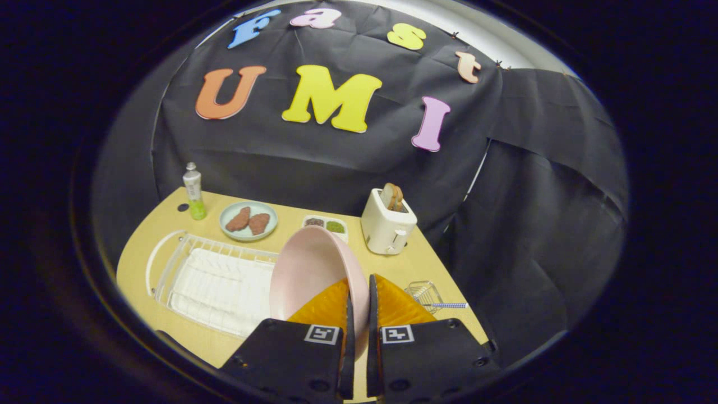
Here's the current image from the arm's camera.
What's nearer the camera in this picture, point (418, 324) or point (408, 257)? Answer: Point (418, 324)
What's the z-distance of point (280, 180) from the camera? Answer: Around 0.714 meters
Tell me how far into the scene point (334, 182) sits, measured from the camera. Answer: Around 0.779 meters
Give me the depth of point (393, 105). Answer: Around 0.651 meters
how about point (478, 246), is it farther than 1.3 meters from the camera Answer: No
What is the depth value of point (402, 176)? Answer: Around 0.840 meters
